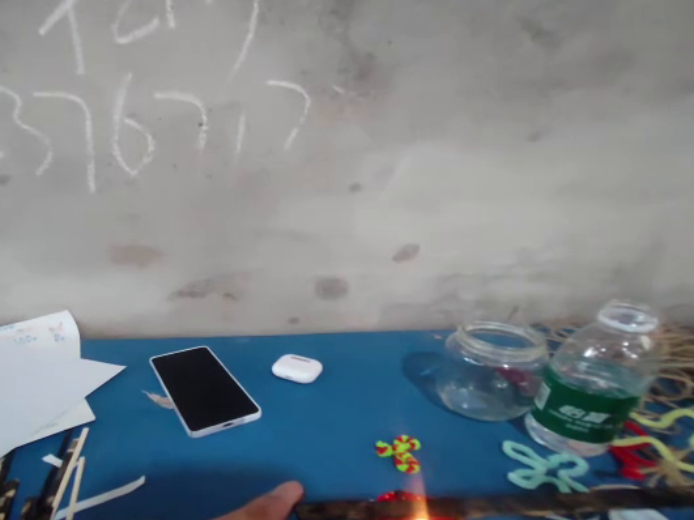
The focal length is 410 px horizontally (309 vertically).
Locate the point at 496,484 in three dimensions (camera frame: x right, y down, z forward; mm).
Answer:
(117, 243, 358)

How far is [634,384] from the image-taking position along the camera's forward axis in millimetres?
379

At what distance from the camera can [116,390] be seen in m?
0.402

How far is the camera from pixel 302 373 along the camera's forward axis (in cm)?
46.7

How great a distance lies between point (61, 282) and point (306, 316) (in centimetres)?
36.2

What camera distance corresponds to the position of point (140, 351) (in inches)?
19.47

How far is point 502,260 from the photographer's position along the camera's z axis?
63.2 cm

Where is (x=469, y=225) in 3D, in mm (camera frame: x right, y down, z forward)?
(149, -56, 593)

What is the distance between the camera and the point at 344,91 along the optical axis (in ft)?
1.557

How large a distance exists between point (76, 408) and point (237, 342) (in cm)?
23.2

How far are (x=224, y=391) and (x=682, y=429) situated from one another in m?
0.435

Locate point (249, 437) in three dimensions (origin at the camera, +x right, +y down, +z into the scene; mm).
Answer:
(-89, 222, 361)

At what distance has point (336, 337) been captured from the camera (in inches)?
23.58

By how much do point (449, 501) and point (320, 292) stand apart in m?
0.443

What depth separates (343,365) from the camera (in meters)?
0.508

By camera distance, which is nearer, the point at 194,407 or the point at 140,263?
the point at 194,407

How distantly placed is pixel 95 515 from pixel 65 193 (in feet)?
1.466

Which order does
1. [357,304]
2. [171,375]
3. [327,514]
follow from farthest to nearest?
[357,304], [171,375], [327,514]

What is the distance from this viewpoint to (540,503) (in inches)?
6.75

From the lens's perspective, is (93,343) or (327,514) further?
(93,343)

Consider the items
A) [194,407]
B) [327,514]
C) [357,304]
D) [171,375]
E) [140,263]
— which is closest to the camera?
[327,514]

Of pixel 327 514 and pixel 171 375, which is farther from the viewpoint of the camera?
pixel 171 375

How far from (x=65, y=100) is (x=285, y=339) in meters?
0.476
